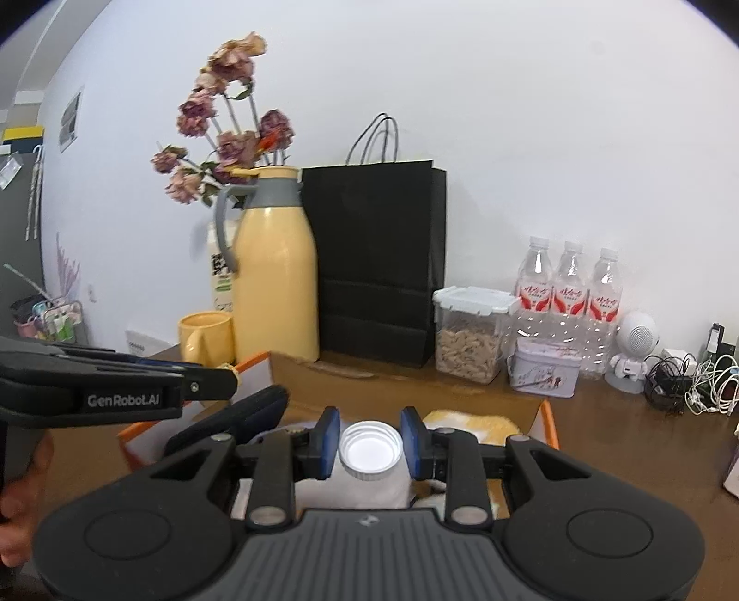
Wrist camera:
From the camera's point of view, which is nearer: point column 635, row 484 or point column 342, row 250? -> point column 635, row 484
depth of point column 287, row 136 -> 18.7 inches
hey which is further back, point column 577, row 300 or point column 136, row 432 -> point column 577, row 300
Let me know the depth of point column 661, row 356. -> 17.4 inches
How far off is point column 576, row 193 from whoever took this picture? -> 18.6 inches
